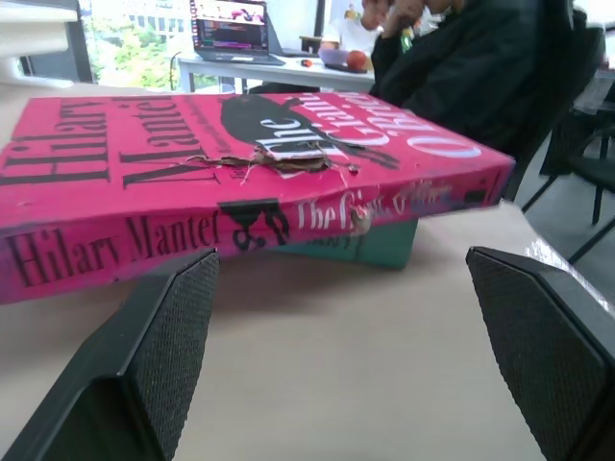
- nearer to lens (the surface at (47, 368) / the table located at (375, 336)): the surface at (47, 368)
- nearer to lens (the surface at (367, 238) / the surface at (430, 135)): the surface at (367, 238)
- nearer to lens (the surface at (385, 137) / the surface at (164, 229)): the surface at (164, 229)
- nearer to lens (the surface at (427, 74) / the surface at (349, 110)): the surface at (349, 110)
